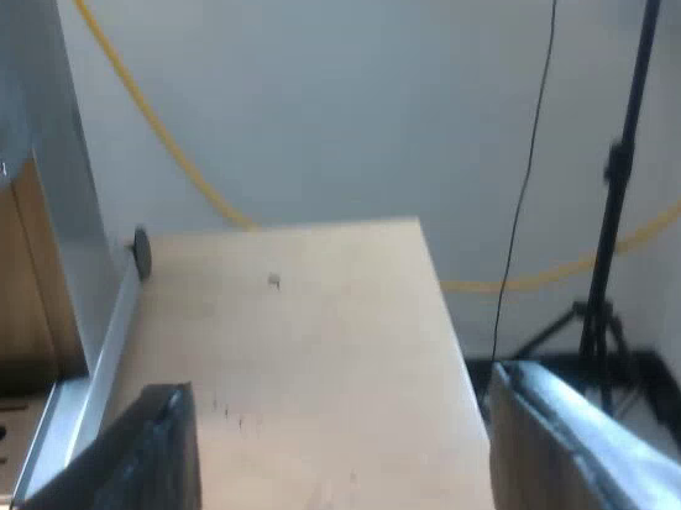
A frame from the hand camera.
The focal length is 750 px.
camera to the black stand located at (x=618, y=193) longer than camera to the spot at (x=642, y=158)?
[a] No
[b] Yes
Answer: [a] No
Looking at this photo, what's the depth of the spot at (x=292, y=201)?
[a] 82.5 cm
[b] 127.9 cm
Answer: [b] 127.9 cm
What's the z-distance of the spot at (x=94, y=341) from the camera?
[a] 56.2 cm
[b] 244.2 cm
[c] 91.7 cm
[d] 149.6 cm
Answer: [a] 56.2 cm
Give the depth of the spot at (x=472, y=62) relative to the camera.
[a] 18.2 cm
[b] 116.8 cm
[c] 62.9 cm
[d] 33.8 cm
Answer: [b] 116.8 cm
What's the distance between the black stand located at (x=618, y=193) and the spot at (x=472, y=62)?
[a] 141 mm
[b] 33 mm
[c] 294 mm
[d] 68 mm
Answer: [c] 294 mm
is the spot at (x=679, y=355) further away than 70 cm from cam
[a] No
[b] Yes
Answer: [b] Yes
